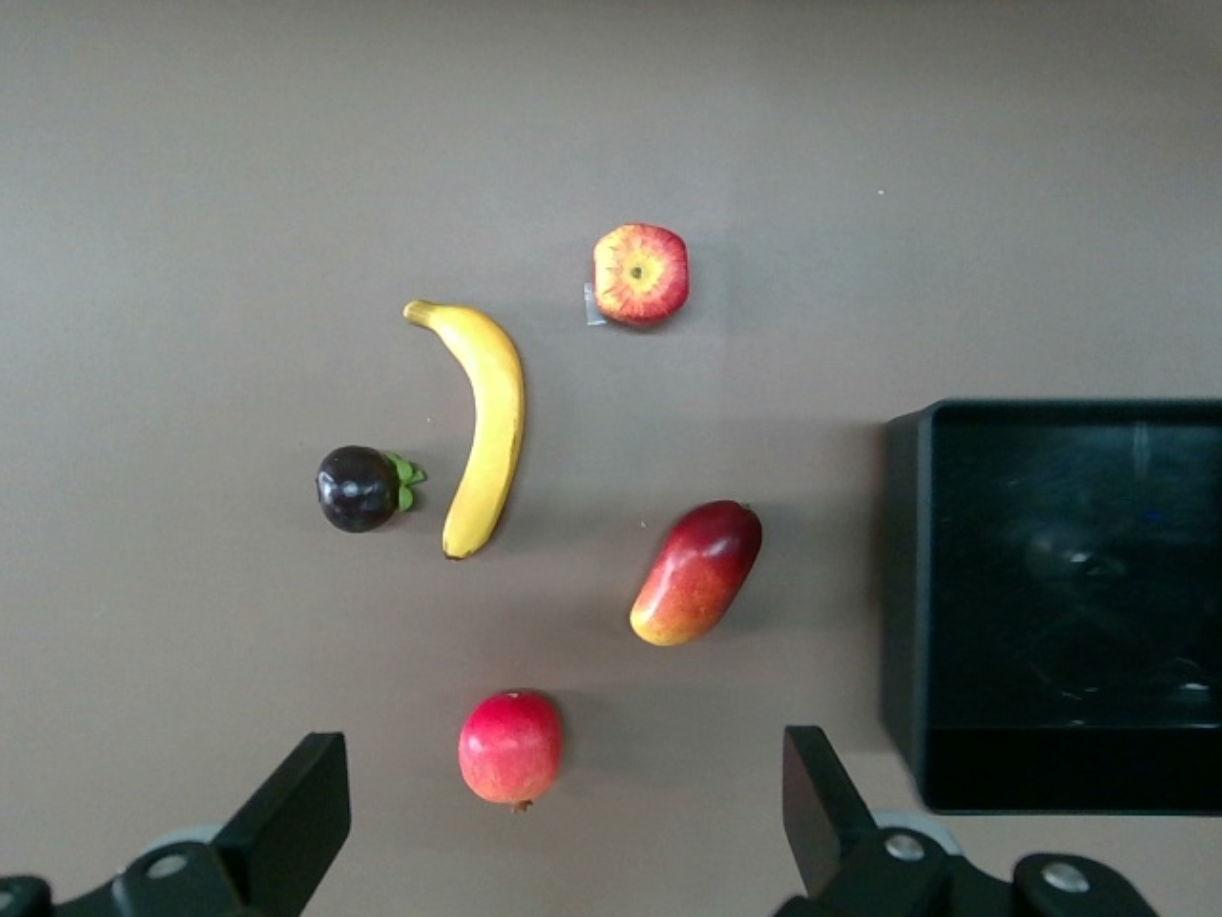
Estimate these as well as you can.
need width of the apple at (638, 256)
0.061 m.
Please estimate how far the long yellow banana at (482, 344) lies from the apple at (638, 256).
0.127 m.
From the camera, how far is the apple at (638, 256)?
0.481 m.
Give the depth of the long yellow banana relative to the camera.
0.521 m.
